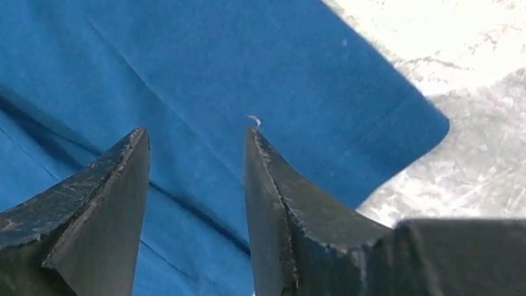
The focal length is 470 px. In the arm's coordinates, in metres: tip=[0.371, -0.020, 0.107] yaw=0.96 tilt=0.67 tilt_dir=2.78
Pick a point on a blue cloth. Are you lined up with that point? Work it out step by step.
Blue cloth: pixel (81, 5)
Going straight down, the gripper lands at: (238, 79)
Error right in the image ≈ -0.083 m
Error up in the image ≈ 0.036 m
Image right, in the arm's axes = (cos(yaw), sin(yaw)) = (cos(0.96), sin(0.96)) = (0.574, 0.819)
Image up, in the arm's axes = (-sin(yaw), cos(yaw)) = (-0.819, 0.574)
Move = error right × image right + error up × image up = -0.083 × (0.574, 0.819) + 0.036 × (-0.819, 0.574) = (-0.077, -0.047) m
Goal = tip + move = (0.371, -0.020) + (-0.077, -0.047) = (0.294, -0.067) m
Length of the move = √((-0.077)² + (-0.047)²) = 0.090 m
Lined up (within 0.02 m)? 0.090 ≥ 0.02, so no
